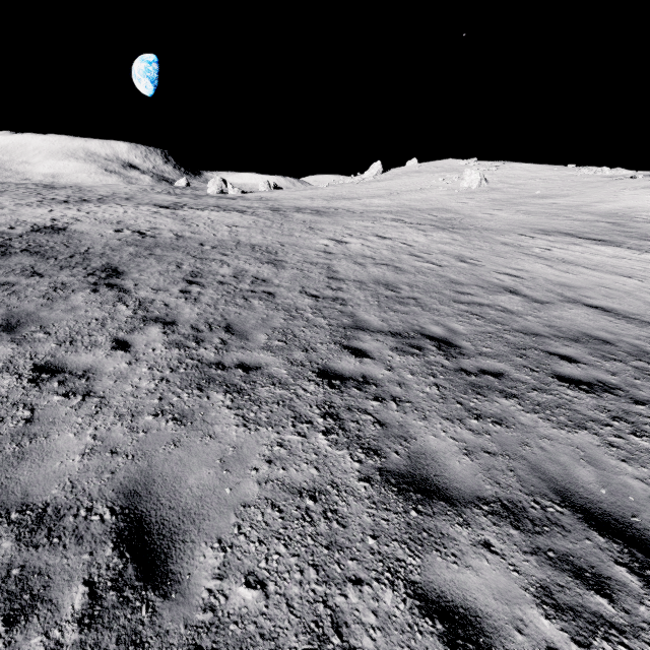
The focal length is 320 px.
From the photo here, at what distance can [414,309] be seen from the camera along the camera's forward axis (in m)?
8.47

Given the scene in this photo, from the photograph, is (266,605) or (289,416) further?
(289,416)

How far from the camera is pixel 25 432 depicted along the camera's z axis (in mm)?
3561

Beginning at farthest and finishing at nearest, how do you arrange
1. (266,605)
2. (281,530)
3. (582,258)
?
(582,258)
(281,530)
(266,605)

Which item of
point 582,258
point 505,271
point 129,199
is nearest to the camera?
point 505,271

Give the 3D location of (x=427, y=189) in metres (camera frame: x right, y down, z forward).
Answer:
(13.99, -18.58, 44.53)

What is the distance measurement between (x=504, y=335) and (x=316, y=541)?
626 cm

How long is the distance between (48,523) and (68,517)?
134 mm

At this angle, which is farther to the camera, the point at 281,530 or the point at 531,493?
the point at 531,493

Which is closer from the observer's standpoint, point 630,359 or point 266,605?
point 266,605

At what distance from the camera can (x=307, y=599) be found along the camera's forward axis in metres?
2.29

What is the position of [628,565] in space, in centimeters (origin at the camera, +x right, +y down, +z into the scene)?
(250, 198, 268)

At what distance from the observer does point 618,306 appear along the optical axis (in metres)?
9.86

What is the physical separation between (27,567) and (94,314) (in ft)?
17.9

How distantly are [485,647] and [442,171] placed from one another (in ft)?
202

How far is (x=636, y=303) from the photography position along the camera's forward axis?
10211mm

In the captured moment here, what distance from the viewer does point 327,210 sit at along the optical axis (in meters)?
32.1

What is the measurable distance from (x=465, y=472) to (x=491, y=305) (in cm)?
694

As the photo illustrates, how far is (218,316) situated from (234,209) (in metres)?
26.1

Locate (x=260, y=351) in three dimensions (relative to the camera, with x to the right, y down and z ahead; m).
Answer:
(-1.13, 0.47, 5.70)

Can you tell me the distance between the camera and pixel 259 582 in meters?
2.37

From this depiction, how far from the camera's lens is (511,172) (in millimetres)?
46969

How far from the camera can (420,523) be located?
2.89 meters
